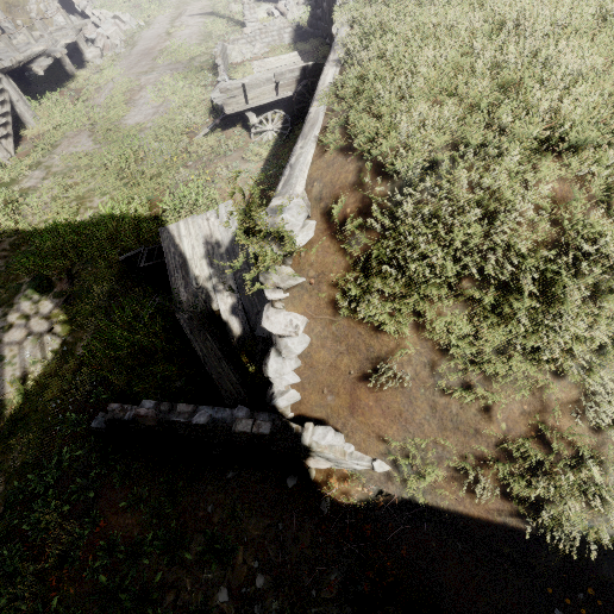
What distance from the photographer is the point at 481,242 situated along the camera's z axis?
2.77m

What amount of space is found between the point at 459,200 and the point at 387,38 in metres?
2.91

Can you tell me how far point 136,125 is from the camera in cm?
1181

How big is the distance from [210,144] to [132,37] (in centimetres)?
1557

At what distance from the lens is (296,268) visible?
11.1 feet

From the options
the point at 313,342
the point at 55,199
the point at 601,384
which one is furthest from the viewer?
the point at 55,199

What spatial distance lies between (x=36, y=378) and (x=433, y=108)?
21.6ft

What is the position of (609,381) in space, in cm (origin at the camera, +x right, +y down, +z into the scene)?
(247, 60, 298)

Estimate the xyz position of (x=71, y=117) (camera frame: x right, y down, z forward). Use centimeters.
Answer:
(-733, -599, 1208)

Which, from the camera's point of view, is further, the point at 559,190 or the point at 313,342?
the point at 313,342

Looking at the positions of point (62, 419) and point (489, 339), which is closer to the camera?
point (489, 339)

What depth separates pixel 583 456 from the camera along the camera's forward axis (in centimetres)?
320

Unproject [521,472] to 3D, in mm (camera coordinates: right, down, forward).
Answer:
(1990, 1520, 3505)

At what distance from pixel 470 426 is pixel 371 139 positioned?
279cm

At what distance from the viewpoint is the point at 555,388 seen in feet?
9.90

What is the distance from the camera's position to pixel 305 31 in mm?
15441

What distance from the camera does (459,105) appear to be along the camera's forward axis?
316 cm

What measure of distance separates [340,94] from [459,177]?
2076 millimetres

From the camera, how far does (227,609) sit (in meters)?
4.10

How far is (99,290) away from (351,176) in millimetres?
5828

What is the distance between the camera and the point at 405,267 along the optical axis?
3102 millimetres

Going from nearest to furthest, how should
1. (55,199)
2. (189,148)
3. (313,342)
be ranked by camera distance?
(313,342) < (55,199) < (189,148)

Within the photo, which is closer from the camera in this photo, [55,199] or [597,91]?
[597,91]
